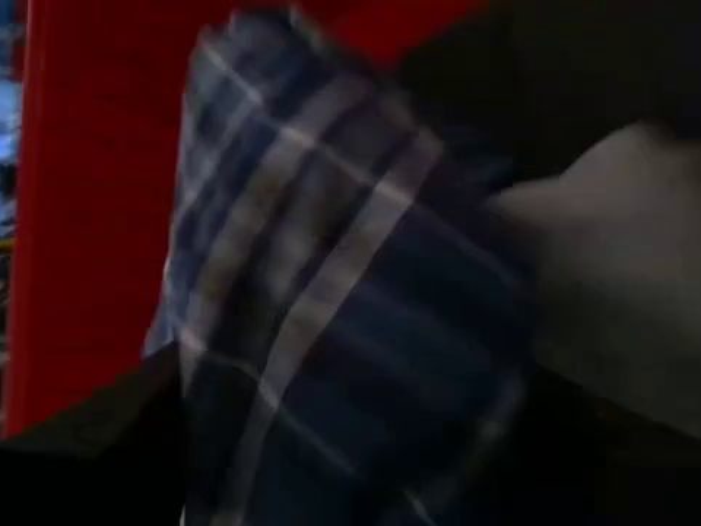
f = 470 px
[request] For the hand to aim right at the plaid near (345, 316), up or down according to its camera?
[reply] up
[request] Depth reading at the plaid near (345, 316)? Report lengths in cm. Roughly is fine. Write numbers in words.
[reply] seven centimetres
